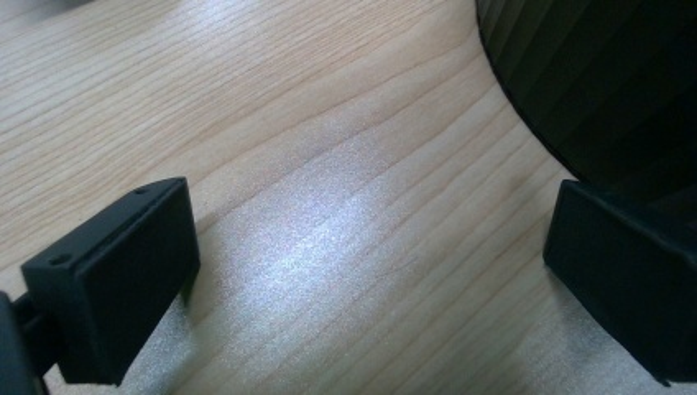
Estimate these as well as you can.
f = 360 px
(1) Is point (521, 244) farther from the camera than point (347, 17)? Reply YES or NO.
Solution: NO.
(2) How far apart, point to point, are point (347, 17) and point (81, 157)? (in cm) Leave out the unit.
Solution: 10.0
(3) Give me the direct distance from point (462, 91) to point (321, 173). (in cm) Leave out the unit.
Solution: 5.6
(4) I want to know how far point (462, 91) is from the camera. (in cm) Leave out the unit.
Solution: 11.9
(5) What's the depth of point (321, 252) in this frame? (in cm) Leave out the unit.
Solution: 9.7
